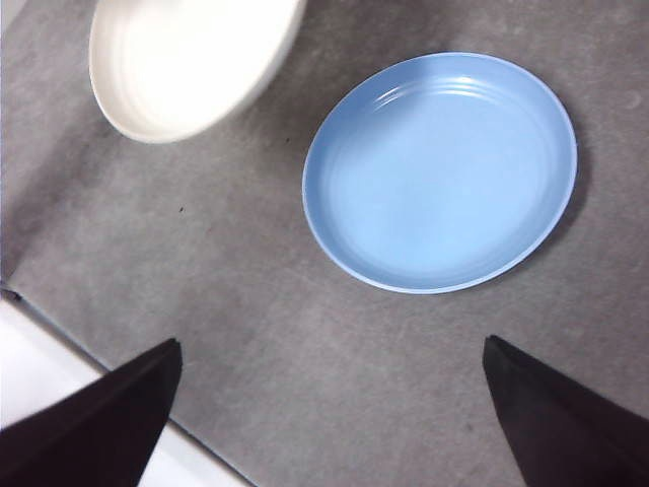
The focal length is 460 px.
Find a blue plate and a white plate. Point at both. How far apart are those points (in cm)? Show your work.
Blue plate: pixel (440, 171), depth: about 35.8 cm
White plate: pixel (183, 61), depth: about 35.3 cm
Gap across the image: about 21.6 cm
Depth gap = 35.8 - 35.3 = 0.5 cm
Straight-line distance = sqrt(gap across the image^2 + depth gap^2) = sqrt(21.6^2 + 0.5^2) = 21.6 cm
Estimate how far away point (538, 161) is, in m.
0.331
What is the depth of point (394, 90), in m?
0.392
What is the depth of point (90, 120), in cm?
53.3
